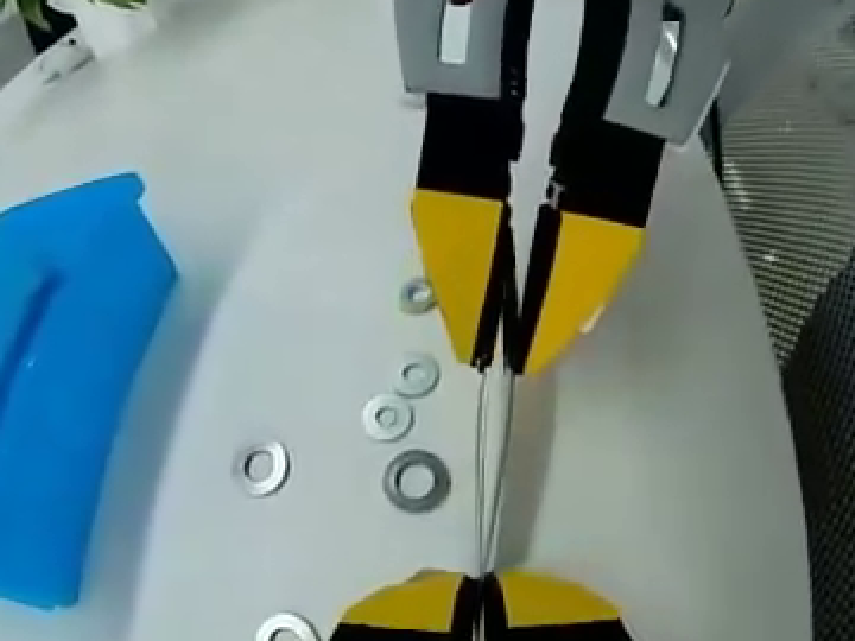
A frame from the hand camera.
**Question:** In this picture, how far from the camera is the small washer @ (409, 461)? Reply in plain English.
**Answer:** Looks like 5.7 inches.

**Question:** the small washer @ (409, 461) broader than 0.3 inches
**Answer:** yes

